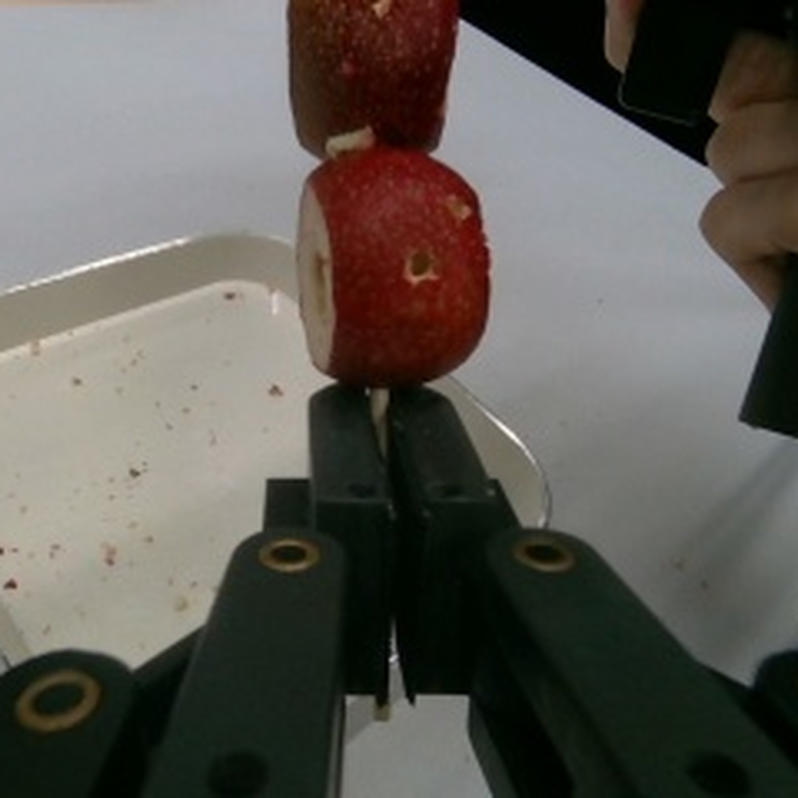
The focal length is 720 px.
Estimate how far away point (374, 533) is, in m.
0.078
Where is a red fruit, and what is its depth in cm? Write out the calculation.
Position in the image: (394, 254)
Endpoints: (392, 151), (392, 384)
Size in the image = 384 − 151 = 233 px
Real size ≈ 2.9 cm
Depth = focal length × real size ÷ size in the image = 720 × 2.9 ÷ 233 = 9.0 cm
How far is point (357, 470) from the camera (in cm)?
8.3
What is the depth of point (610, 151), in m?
0.430
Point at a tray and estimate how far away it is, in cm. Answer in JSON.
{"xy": [81, 403], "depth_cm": 21.1}
